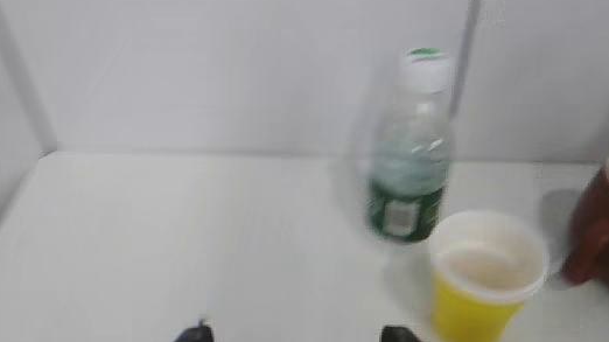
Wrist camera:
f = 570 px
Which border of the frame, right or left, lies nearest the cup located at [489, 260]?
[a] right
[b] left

a

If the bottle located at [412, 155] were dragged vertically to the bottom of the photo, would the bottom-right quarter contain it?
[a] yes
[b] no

a

